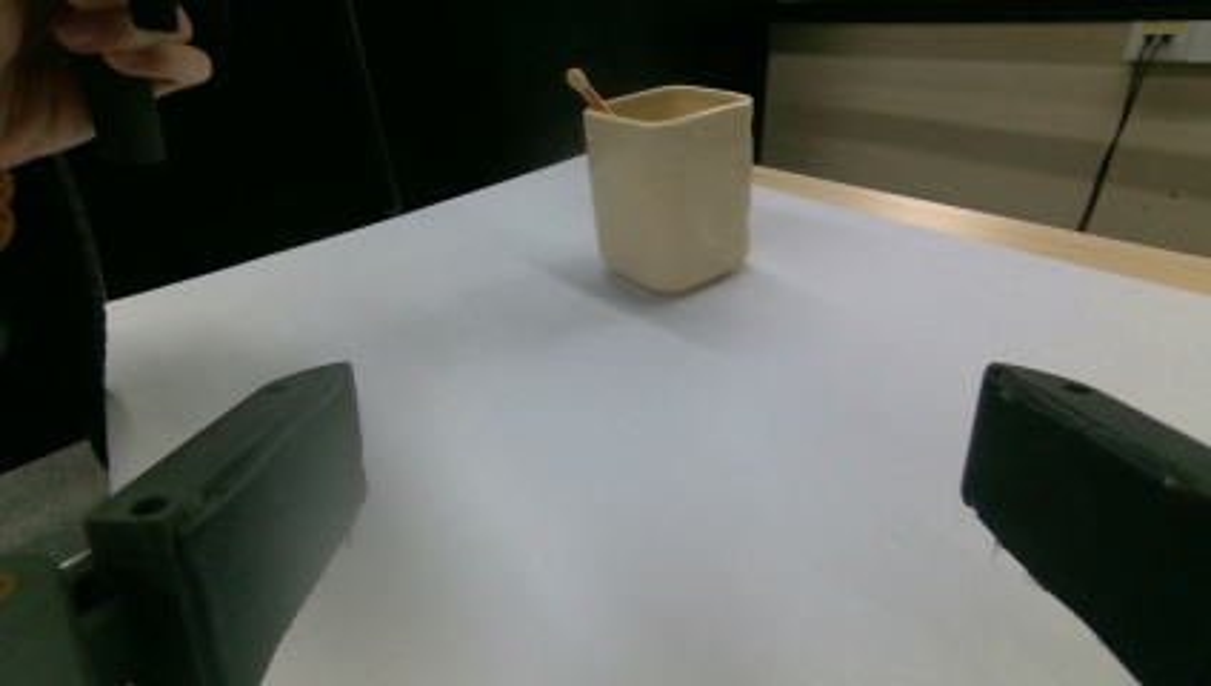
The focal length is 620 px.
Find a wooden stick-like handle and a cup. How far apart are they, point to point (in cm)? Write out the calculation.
Wooden stick-like handle: at (586, 90), depth ≈ 37.7 cm
Cup: at (669, 187), depth ≈ 35.1 cm
Difference in the image plane ≈ 8.1 cm
Depth difference = 37.7 − 35.1 = 2.6 cm
Distance = √(difference in the image plane² + depth difference²) = √(8.1² + 2.6²) = 8.5 cm
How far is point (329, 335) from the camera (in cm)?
40.2
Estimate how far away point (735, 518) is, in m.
0.24
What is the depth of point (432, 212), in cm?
58.6
